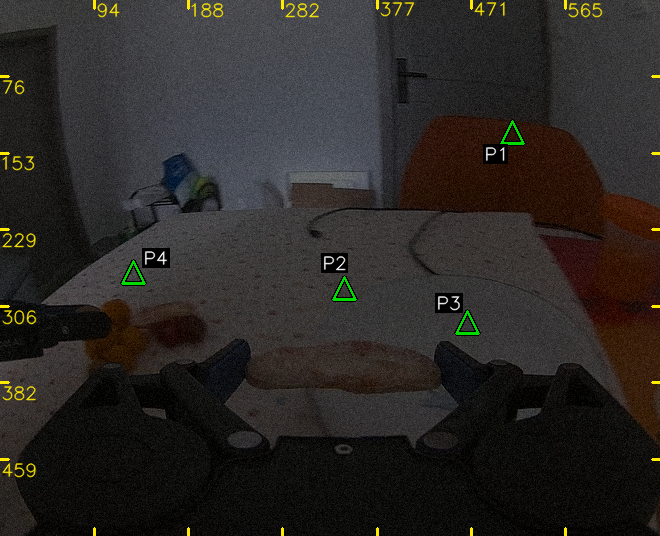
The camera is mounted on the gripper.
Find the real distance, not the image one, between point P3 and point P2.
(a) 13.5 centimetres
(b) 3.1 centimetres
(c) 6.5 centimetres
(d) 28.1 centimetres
(a)

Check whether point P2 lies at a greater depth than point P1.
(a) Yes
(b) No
(b)

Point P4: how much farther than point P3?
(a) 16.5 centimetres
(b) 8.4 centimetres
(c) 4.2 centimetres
(a)

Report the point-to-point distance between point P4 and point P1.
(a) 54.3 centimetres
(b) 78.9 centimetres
(b)

